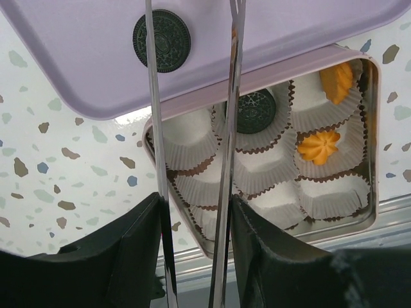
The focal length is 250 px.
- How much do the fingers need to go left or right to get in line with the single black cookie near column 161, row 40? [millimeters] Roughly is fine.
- left 28 millimetres
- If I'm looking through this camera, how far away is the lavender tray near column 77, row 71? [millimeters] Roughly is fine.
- 220 millimetres
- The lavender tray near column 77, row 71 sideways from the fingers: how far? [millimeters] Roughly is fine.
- left 108 millimetres
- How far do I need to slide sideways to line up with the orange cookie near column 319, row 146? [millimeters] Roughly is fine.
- right 114 millimetres
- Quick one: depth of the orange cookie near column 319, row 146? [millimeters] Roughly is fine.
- 239 millimetres
